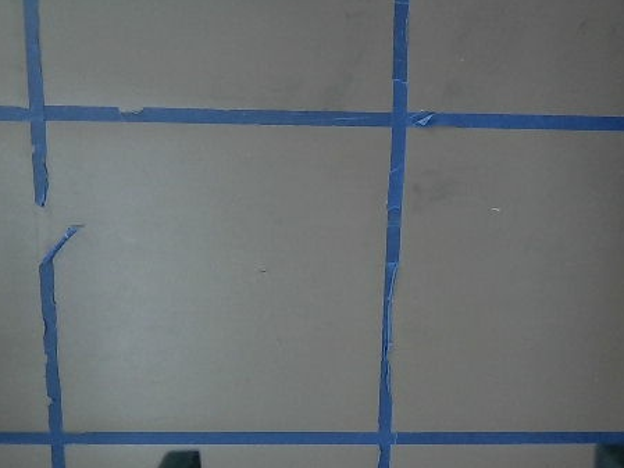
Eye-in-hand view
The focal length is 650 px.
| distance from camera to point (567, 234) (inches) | 18.2 |
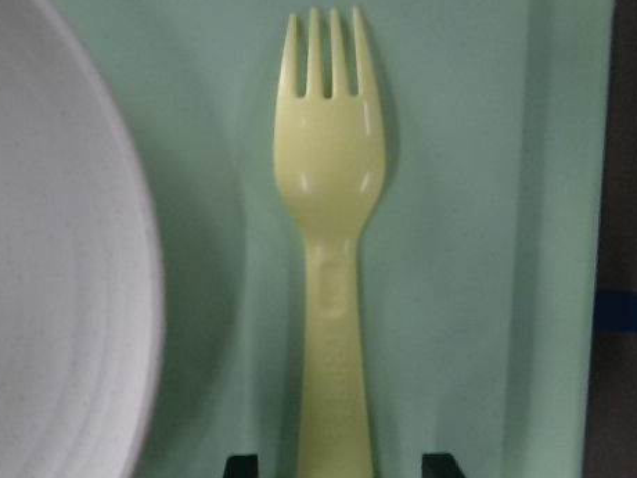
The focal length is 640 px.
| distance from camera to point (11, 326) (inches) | 6.2 |
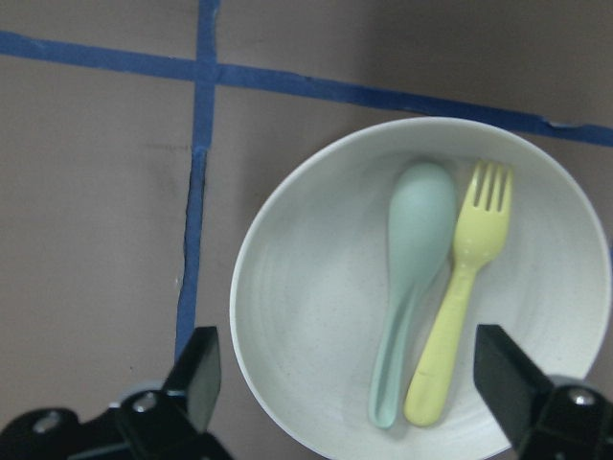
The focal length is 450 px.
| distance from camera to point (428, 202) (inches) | 8.9 |
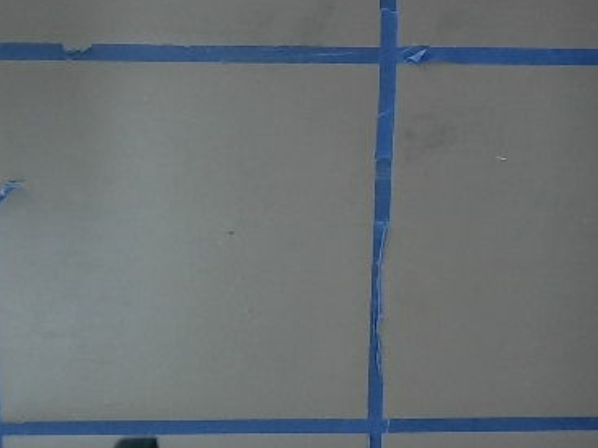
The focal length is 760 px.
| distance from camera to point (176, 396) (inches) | 19.7 |
